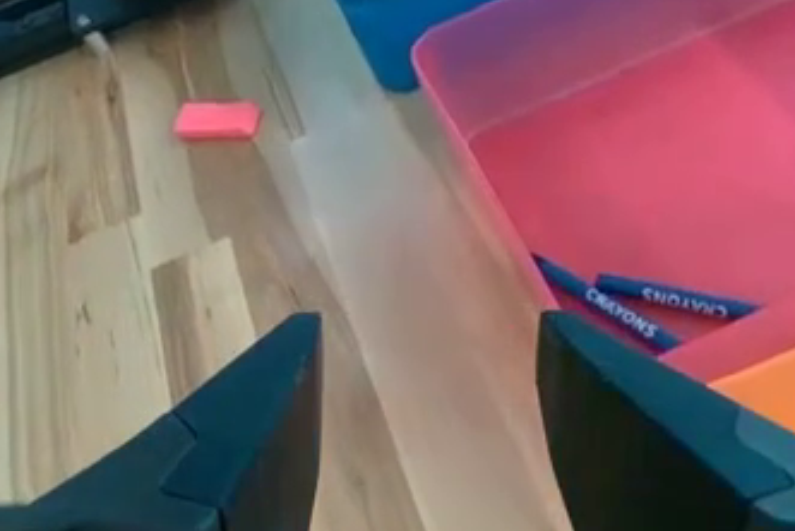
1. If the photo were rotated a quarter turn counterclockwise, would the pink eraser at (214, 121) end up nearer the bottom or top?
bottom
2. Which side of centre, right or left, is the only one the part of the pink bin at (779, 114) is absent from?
left
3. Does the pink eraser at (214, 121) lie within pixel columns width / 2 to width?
no
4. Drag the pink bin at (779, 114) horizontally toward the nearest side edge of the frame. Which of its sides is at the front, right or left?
right
